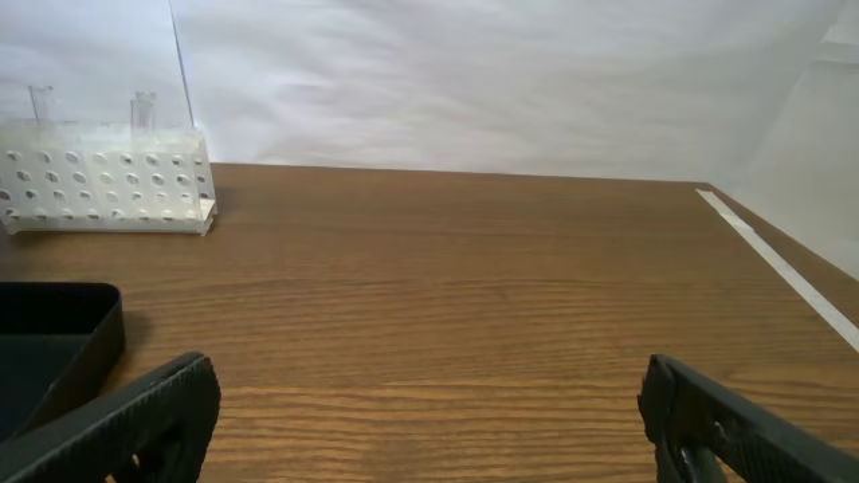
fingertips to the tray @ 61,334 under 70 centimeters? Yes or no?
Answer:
Yes
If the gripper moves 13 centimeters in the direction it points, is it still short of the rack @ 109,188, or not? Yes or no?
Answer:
Yes
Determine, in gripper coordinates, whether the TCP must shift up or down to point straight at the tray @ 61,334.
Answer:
Down
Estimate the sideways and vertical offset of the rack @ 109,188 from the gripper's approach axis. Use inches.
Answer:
Left by 12.2 inches and down by 3.0 inches
